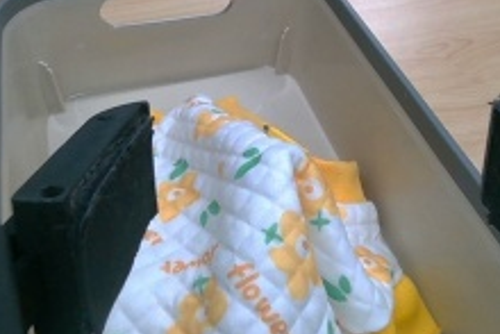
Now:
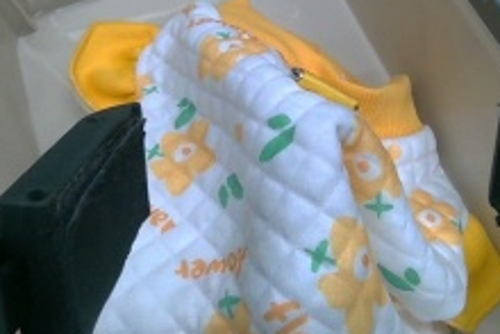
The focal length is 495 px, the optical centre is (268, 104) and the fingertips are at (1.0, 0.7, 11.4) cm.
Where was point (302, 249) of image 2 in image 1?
[260, 229]
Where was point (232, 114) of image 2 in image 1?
[217, 158]
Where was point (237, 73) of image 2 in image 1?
[223, 130]
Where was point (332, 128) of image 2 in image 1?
[287, 154]
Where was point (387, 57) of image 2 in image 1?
[342, 153]
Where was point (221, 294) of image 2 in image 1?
[195, 279]
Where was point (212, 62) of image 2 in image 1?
[205, 126]
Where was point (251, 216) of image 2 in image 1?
[224, 217]
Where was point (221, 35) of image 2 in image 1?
[214, 111]
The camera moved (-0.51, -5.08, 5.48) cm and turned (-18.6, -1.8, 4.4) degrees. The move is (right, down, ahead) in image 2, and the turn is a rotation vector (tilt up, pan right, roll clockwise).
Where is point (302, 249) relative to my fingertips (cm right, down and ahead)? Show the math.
In image 1: (260, 229)
Lens distortion: small
Without the rotation = (260, 229) rotated by (18.6, 1.8, -4.4) degrees = (279, 65)
Disparity in y = 65 - 249 = -184 px
Pixels from centre = 65 - 104 = -39 px
Depth = (focal length × move down - pixels from centre × move ahead) / disparity = (495 × (-5.08) - (-39) × 5.48) / (-184) = (-2514.6 - (-213.72)) / (-184) = -2300.88 / (-184) = 12.5 cm
Right of the camera = (x - centre x) × depth / focal length = (302 - 268) × 12.5 / 495 = 0.9 cm
Down from the camera = (y - centre y) × depth / focal length = (249 - 104) × 12.5 / 495 = 3.7 cm
Offset = (right, down, depth) - fingertips = (0.9, 3.7, 12.5) - (1.0, 0.7, 11.4) = (-0.1, 3.0, 1.1) cm
Between the fingers? no
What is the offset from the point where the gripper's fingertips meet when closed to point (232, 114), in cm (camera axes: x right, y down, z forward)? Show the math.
In image 1: (217, 158)
Lens distortion: small
Without the rotation = (217, 158) rotated by (18.6, 1.8, -4.4) degrees = (230, -1)
Disparity in y = -1 - 114 = -115 px
Pixels from centre = -1 - 104 = -105 px
Depth = (focal length × move down - pixels from centre × move ahead) / disparity = (495 × (-5.08) - (-105) × 5.48) / (-115) = (-2514.6 - (-575.4)) / (-115) = -1939.2 / (-115) = 16.9 cm
Right of the camera = (x - centre x) × depth / focal length = (232 - 268) × 16.9 / 495 = -1.2 cm
Down from the camera = (y - centre y) × depth / focal length = (114 - 104) × 16.9 / 495 = 0.3 cm
Offset = (right, down, depth) - fingertips = (-1.2, 0.3, 16.9) - (1.0, 0.7, 11.4) = (-2.2, -0.4, 5.5) cm
Between the fingers? no
